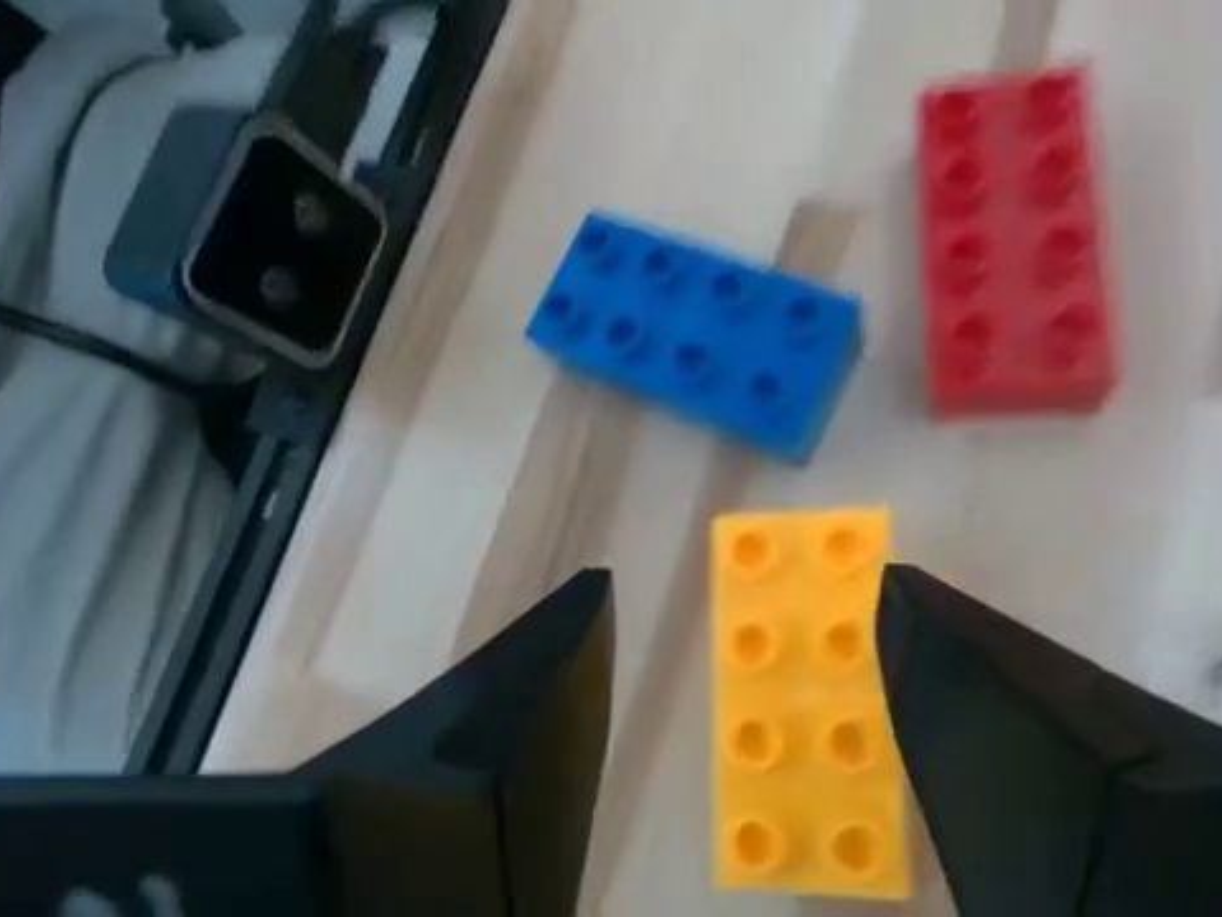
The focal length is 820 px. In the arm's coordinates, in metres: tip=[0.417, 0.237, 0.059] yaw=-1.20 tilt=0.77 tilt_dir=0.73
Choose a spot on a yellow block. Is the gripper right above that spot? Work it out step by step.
Yellow block: pixel (805, 694)
Going straight down, the gripper lands at: (797, 638)
Error right in the picture ≈ 0.001 m
Error up in the picture ≈ -0.009 m
Picture right, in the arm's axes = (cos(yaw), sin(yaw)) = (cos(-1.20), sin(-1.20)) = (0.362, -0.932)
Picture up, in the arm's axes = (-sin(yaw), cos(yaw)) = (0.932, 0.362)
Move = error right × picture right + error up × picture up = 0.001 × (0.362, -0.932) + (-0.009) × (0.932, 0.362) = (-0.008, -0.004) m
Target = tip + move = (0.417, 0.237) + (-0.008, -0.004) = (0.409, 0.233) m
Length of the move = √((-0.008)² + (-0.004)²) = 0.009 m
Lined up (within 0.02 m)? 0.009 < 0.02, so yes
